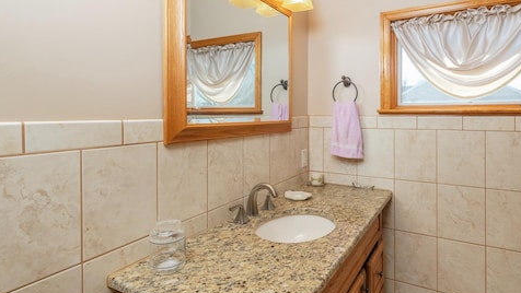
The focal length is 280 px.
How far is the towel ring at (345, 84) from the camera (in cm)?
183.1
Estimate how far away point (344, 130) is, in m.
1.777
